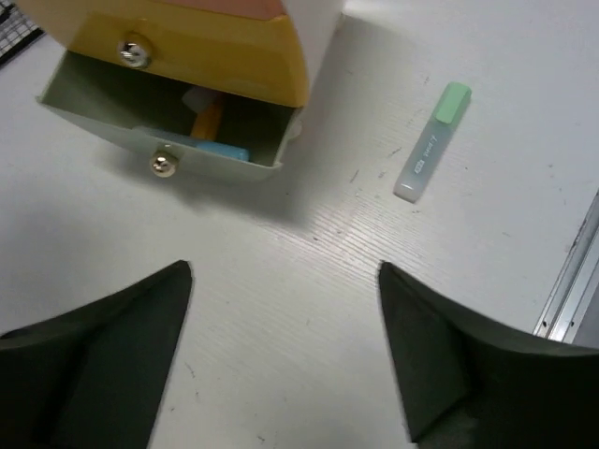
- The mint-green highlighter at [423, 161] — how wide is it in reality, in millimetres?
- about 23 mm
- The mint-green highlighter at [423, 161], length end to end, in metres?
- about 0.118 m
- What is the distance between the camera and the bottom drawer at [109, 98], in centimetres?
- about 33.3 cm
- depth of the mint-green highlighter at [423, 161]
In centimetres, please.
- about 32.2 cm
